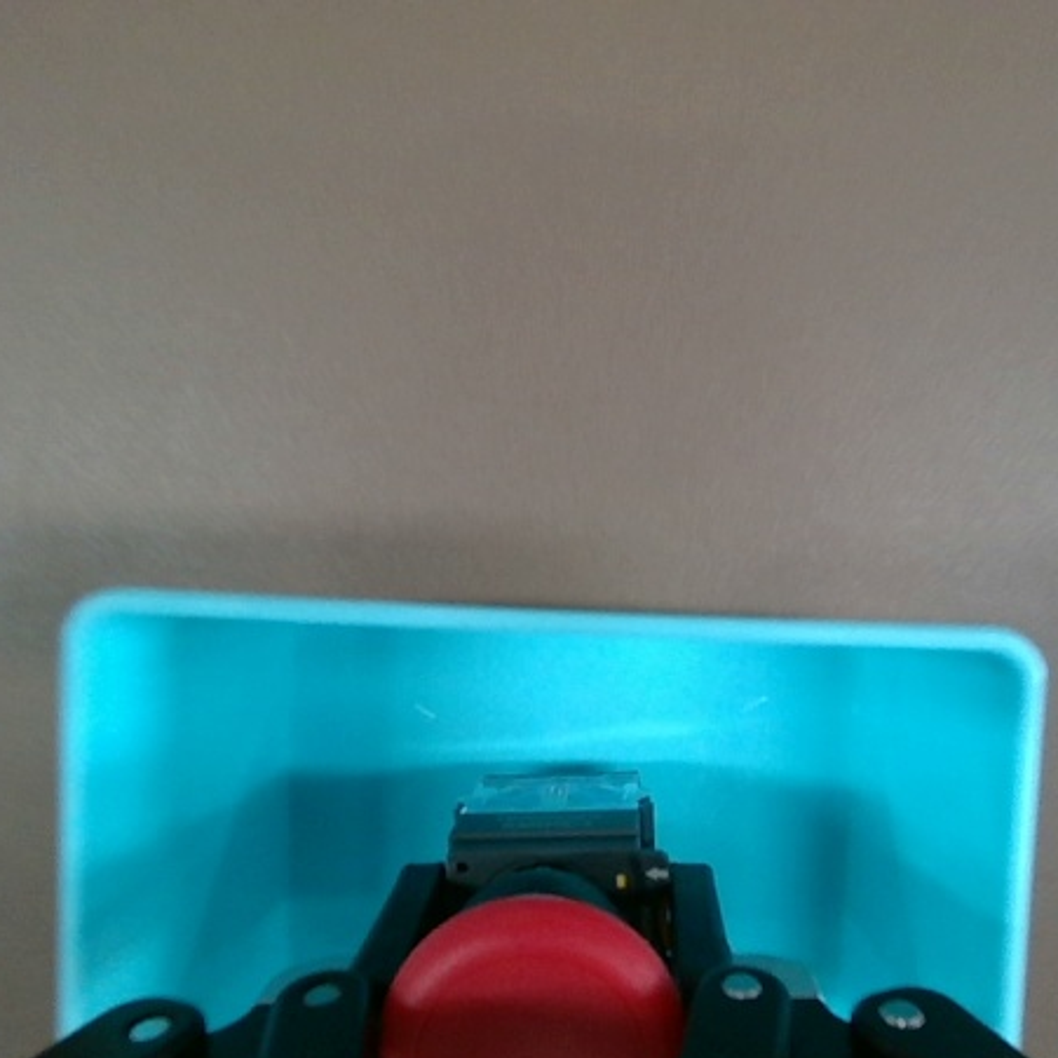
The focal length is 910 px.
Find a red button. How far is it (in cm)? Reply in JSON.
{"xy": [531, 1012], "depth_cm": 11.4}
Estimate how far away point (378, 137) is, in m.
0.197
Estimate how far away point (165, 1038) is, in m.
0.106
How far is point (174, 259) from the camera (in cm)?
19.8
